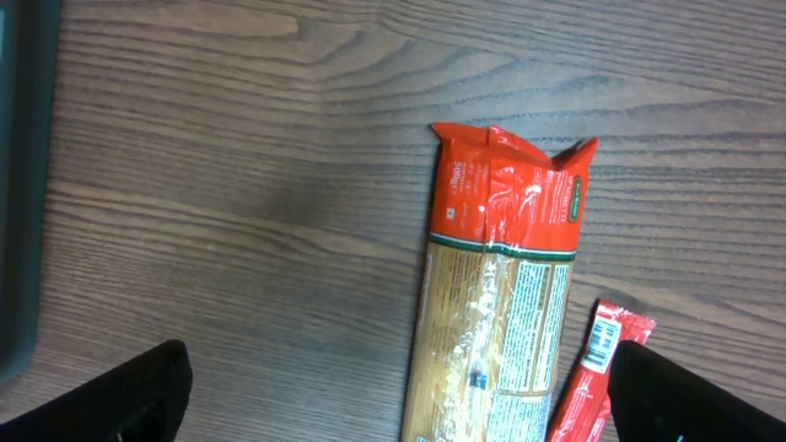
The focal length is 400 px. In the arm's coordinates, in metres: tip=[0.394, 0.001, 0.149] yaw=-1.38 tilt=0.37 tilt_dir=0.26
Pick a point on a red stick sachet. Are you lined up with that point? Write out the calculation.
Red stick sachet: pixel (618, 325)
Going straight down, the gripper lands at: (399, 254)
Offset right in the picture ≈ 0.135 m
Offset up in the picture ≈ -0.041 m
Picture right, in the arm's axes = (cos(yaw), sin(yaw)) = (cos(-1.38), sin(-1.38)) = (0.190, -0.982)
Picture up, in the arm's axes = (-sin(yaw), cos(yaw)) = (0.982, 0.190)
Move = offset right × picture right + offset up × picture up = 0.135 × (0.190, -0.982) + (-0.041) × (0.982, 0.190) = (-0.015, -0.140) m
Goal = tip + move = (0.394, 0.001) + (-0.015, -0.140) = (0.379, -0.139) m
Length of the move = √((-0.015)² + (-0.140)²) = 0.141 m
Lined up (within 0.02 m)? 0.141 ≥ 0.02, so no
